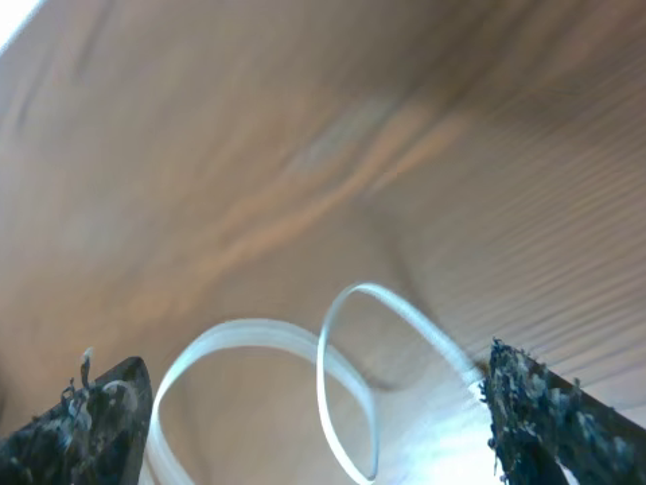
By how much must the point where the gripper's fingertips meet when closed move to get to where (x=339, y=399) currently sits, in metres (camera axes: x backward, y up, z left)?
(-0.190, -0.068, -0.014)

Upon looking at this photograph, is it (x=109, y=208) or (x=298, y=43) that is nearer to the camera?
(x=298, y=43)

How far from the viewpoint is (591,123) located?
229mm

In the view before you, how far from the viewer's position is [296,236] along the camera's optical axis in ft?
0.983

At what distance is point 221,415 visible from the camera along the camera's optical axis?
32.4 cm

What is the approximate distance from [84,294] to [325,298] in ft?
0.793

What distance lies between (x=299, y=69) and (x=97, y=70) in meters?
0.210

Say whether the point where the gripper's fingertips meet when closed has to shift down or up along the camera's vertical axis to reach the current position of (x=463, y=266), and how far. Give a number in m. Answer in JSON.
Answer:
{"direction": "up", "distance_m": 0.021}

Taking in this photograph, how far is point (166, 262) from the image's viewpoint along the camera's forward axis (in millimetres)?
349

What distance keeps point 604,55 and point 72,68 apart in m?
0.424

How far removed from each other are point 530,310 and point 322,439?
0.156 meters

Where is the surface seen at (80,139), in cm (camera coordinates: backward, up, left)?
(-39.4, 9.6, 22.6)

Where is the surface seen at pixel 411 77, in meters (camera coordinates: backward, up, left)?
(-0.269, 0.101, -0.054)

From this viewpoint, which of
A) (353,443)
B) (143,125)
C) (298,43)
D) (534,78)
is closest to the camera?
(534,78)

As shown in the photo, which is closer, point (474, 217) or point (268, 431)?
point (474, 217)

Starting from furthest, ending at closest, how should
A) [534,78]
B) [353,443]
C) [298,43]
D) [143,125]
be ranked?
1. [143,125]
2. [298,43]
3. [353,443]
4. [534,78]

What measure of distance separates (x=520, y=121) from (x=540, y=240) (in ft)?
0.216

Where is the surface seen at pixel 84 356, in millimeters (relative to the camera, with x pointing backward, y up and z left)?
(-390, -104, 219)

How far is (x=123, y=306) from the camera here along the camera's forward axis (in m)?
0.370

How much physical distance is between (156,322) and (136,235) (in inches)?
2.98

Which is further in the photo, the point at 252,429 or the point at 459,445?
the point at 252,429

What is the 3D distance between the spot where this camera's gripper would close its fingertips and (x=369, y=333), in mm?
187

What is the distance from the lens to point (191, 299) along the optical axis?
337 mm

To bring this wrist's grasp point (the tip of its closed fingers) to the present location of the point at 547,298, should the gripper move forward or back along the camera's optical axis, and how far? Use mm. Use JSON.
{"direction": "forward", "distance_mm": 141}

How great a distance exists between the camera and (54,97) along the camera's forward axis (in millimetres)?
410

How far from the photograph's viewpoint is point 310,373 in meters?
0.294

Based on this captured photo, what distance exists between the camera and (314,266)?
0.294 meters
